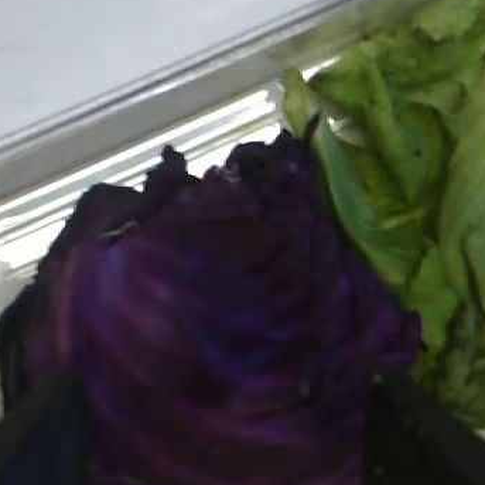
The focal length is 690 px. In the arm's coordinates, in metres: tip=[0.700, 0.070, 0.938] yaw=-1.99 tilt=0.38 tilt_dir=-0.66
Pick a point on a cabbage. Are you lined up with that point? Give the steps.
Cabbage: pixel (219, 324)
Where the gripper would land: (205, 377)
Gap right in the image ≈ 0.003 m
Gap up in the image ≈ 0.012 m
Image right, in the arm's axes = (cos(yaw), sin(yaw)) = (cos(-1.99), sin(-1.99)) = (-0.407, -0.913)
Image up, in the arm's axes = (-sin(yaw), cos(yaw)) = (0.913, -0.407)
Move = gap right × image right + gap up × image up = 0.003 × (-0.407, -0.913) + 0.012 × (0.913, -0.407) = (0.010, -0.008) m
Target = tip + move = (0.700, 0.070) + (0.010, -0.008) = (0.710, 0.062) m
Length of the move = √(0.010² + (-0.008)²) = 0.013 m
Lined up (within 0.02 m)? 0.013 < 0.02, so yes
